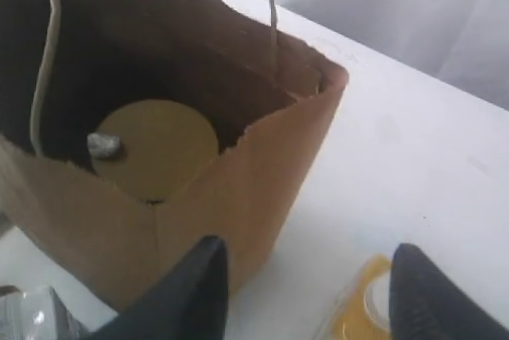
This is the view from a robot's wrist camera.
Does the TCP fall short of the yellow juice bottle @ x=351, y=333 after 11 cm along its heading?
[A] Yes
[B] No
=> A
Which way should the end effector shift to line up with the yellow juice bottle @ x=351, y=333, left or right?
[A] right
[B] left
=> A
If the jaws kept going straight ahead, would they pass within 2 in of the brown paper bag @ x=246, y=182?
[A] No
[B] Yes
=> A
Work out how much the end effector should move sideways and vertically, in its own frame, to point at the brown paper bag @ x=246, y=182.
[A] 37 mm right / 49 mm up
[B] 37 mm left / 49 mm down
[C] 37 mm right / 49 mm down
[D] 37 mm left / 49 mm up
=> B
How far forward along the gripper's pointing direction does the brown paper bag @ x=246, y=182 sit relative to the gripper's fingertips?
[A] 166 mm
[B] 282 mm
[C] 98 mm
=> A
